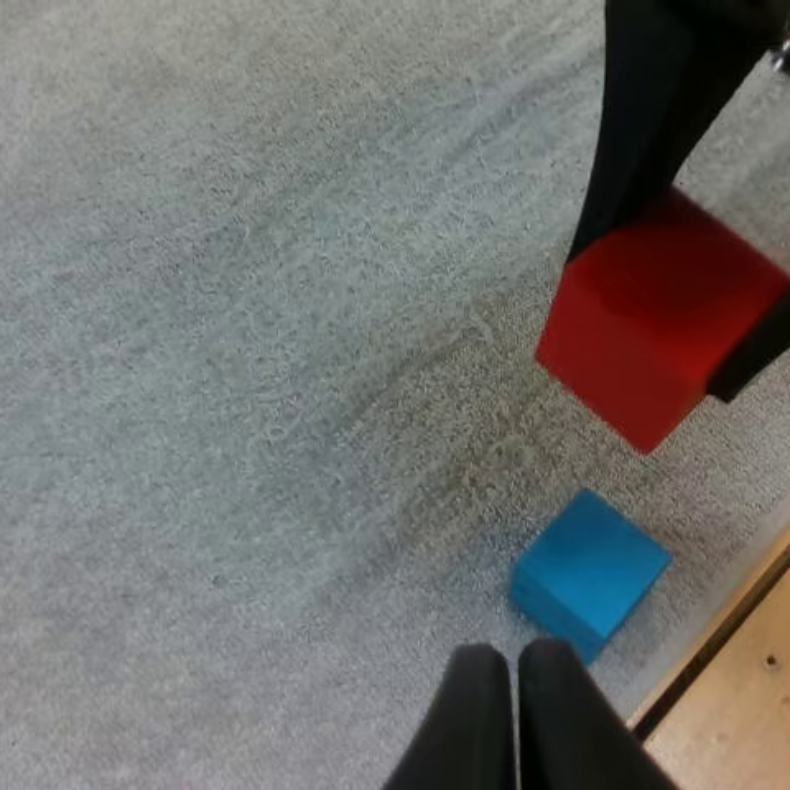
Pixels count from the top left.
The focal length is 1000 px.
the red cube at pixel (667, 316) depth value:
0.224m
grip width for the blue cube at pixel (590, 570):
0.040m
